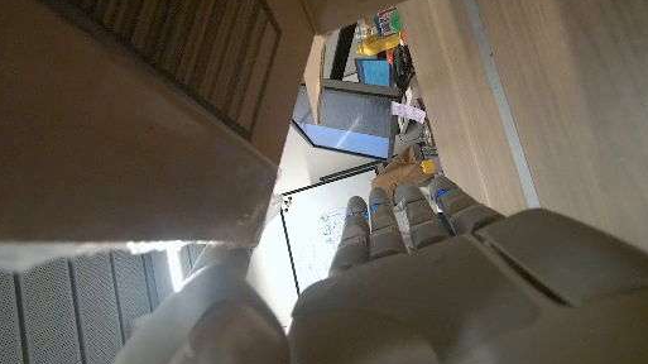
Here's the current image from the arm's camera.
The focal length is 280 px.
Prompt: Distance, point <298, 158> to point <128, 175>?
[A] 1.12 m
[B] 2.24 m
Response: [B]

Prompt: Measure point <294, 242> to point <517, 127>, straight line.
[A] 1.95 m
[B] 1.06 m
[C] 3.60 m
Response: [A]

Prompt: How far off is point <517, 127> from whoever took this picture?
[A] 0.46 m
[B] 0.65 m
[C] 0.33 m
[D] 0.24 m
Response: [D]

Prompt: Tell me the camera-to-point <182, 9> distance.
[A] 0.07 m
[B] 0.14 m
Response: [A]

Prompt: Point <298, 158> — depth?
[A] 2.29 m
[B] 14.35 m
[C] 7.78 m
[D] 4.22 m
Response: [A]

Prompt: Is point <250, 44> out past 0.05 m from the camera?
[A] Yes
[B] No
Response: [A]

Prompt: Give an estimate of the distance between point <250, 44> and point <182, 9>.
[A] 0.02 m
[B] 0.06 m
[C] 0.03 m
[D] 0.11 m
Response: [C]

